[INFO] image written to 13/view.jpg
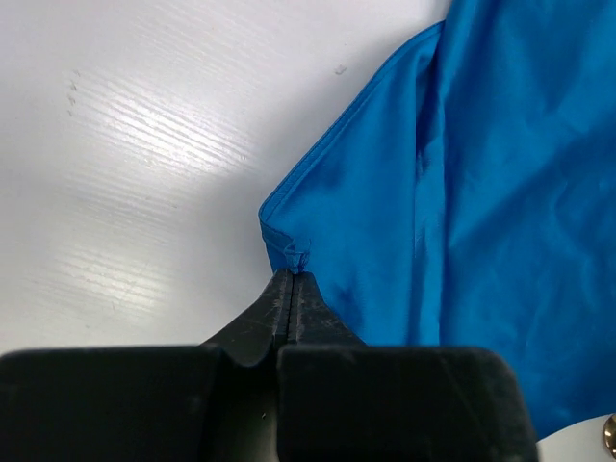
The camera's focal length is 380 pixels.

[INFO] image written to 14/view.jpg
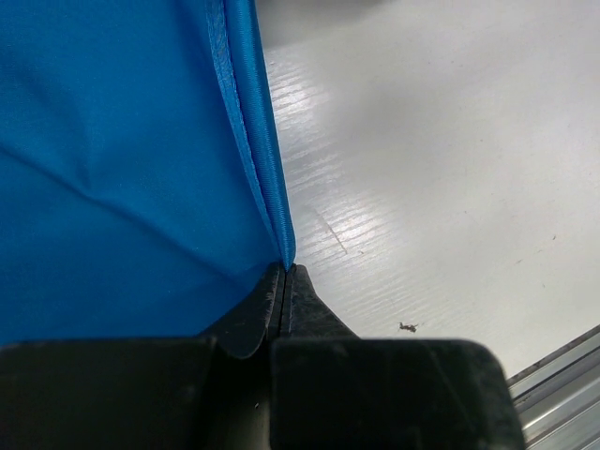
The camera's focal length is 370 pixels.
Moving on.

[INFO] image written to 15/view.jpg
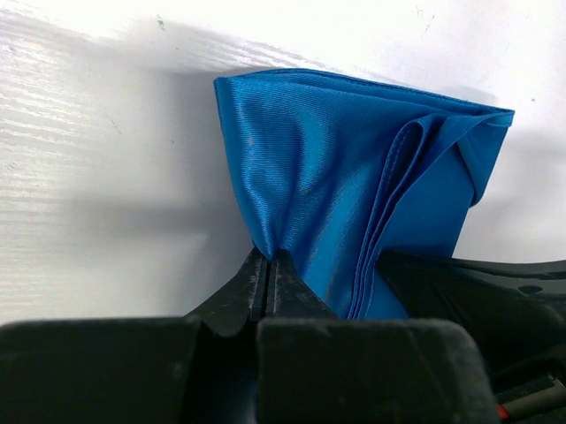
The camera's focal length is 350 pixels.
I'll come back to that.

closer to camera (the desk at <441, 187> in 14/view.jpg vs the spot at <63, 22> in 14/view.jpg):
the spot at <63, 22> in 14/view.jpg
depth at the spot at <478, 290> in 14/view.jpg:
22.4 centimetres
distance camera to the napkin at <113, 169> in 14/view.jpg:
15.6 centimetres
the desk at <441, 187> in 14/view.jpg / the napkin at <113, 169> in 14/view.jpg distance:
16.7 centimetres
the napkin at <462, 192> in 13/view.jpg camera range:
26.7 centimetres
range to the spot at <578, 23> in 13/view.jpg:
26.5 centimetres
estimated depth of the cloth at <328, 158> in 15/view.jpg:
16.2 centimetres
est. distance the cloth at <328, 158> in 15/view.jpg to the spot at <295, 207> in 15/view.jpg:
2.8 centimetres
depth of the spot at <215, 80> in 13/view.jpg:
22.9 centimetres
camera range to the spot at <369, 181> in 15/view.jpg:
17.8 centimetres
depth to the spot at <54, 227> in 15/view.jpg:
14.0 centimetres
